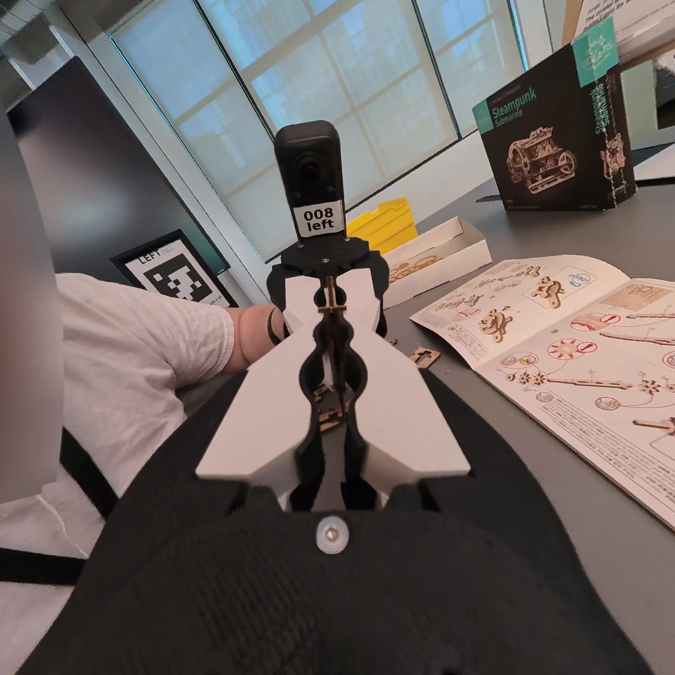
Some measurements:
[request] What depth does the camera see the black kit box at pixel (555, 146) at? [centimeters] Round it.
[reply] 34
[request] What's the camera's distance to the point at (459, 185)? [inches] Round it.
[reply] 111
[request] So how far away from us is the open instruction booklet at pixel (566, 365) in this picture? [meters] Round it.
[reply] 0.19
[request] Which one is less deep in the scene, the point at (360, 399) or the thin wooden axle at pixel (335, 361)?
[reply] point at (360, 399)
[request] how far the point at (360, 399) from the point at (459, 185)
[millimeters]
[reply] 3359
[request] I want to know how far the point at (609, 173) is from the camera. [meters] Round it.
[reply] 0.30
